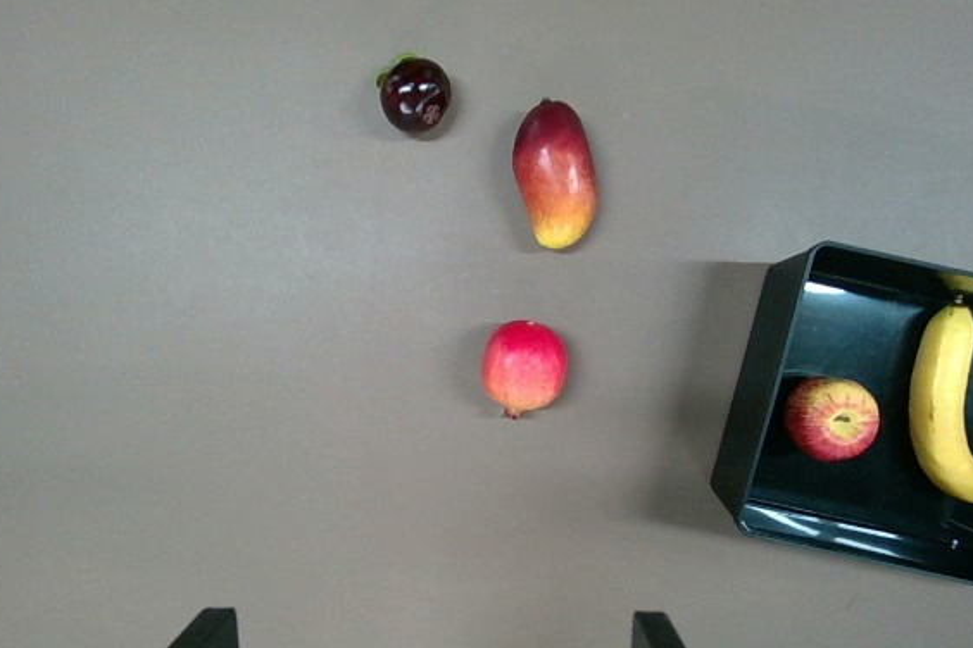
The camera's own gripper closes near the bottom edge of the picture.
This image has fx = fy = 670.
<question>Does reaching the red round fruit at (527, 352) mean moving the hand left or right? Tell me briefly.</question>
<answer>The red round fruit at (527, 352)? right.</answer>
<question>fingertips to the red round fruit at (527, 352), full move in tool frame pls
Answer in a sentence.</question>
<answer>Shift 5.2 cm to the right, 6.1 cm up and 40.6 cm forward.</answer>
